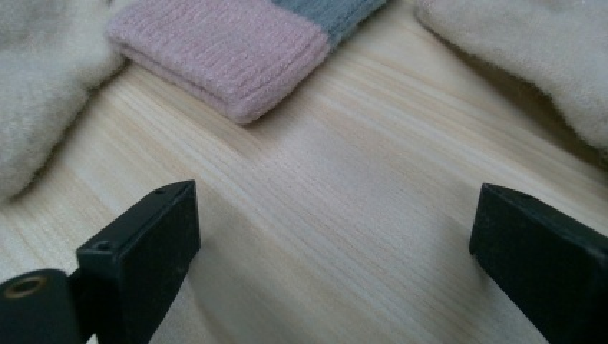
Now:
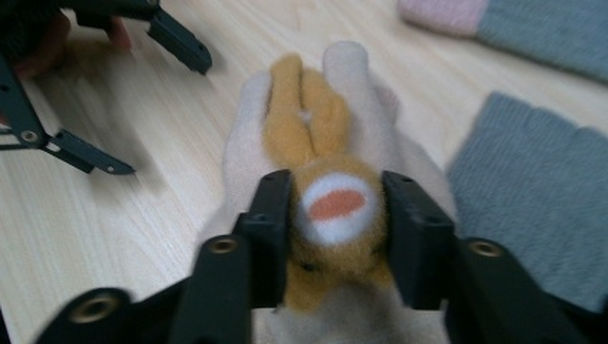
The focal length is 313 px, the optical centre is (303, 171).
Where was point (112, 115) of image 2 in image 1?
out of view
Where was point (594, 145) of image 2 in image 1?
out of view
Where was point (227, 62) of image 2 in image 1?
out of view
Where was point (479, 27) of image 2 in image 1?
out of view
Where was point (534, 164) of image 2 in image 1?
out of view
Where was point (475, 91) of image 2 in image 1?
out of view
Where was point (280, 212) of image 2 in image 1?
on the gripper
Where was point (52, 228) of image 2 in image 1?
out of view
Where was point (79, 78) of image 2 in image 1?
out of view
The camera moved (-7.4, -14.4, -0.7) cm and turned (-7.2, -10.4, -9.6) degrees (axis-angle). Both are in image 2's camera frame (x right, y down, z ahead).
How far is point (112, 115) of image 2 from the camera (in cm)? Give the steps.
Match in image 1: out of view, so can't triangulate
Estimated depth ≈ 20.9 cm
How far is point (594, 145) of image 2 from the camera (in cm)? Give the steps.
Match in image 1: out of view, so can't triangulate
Estimated depth ≈ 16.1 cm
